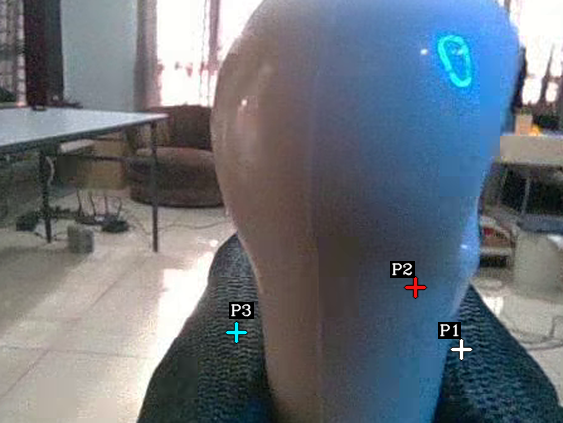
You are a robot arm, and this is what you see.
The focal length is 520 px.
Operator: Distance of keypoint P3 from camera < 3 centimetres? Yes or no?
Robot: no
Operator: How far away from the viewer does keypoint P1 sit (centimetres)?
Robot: 6.3 centimetres
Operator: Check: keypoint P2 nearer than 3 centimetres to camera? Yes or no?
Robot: no
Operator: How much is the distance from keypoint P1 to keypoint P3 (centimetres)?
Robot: 2.8 centimetres
